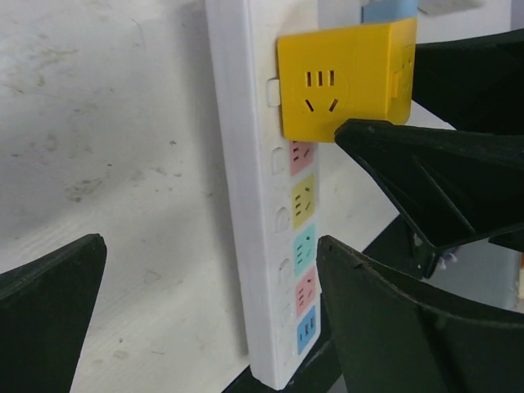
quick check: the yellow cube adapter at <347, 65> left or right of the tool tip It's right for the yellow cube adapter at <347, 65>.
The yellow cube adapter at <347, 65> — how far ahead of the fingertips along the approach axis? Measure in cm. That'd be 8.4 centimetres.
